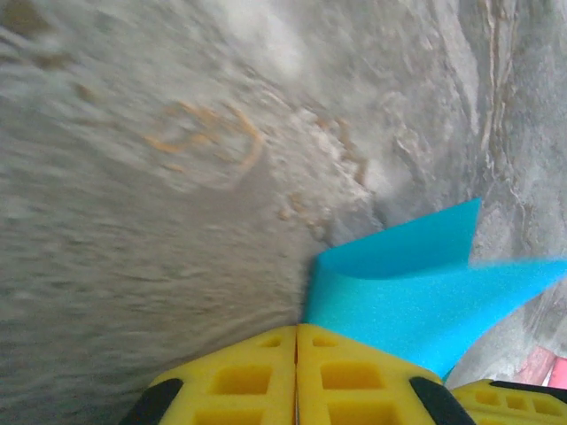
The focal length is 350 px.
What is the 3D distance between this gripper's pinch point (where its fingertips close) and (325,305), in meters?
0.013

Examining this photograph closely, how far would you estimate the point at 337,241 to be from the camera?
0.094 meters

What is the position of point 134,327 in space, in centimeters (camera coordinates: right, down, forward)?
(-2.9, 2.1, 6.4)

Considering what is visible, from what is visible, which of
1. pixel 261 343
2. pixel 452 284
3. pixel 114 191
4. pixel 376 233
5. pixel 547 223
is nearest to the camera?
pixel 114 191

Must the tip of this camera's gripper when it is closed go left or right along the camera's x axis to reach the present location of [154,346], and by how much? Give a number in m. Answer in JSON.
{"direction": "left", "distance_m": 0.028}

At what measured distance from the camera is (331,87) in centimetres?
7.8

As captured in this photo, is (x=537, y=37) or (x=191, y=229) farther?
(x=537, y=37)

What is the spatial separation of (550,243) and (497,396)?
0.414ft

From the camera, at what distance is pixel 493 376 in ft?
0.783

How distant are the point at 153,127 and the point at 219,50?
0.018m

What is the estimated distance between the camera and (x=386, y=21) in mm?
84

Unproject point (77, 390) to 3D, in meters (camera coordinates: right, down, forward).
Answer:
(-0.037, 0.031, 0.061)

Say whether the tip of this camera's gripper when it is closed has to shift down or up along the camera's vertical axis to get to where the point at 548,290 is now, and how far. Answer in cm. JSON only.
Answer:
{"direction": "down", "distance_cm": 2.7}

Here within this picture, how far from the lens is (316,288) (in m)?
0.093

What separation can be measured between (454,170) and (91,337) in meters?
0.119

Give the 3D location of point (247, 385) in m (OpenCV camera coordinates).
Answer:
(-0.008, 0.036, 0.072)

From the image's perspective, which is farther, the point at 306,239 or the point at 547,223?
the point at 547,223

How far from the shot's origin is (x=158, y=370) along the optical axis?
0.230ft

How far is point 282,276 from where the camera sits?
0.278 ft

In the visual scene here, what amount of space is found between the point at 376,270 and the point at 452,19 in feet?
0.252

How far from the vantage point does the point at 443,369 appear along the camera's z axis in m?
0.166

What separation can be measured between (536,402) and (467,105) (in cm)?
14.4

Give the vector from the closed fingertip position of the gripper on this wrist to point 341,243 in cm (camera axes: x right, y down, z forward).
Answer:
(1.3, -2.7, 0.3)

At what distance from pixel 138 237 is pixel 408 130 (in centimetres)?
7.9

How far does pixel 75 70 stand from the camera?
4.9 cm

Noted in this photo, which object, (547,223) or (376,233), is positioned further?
(547,223)

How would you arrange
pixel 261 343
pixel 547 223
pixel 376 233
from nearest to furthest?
pixel 261 343 → pixel 376 233 → pixel 547 223
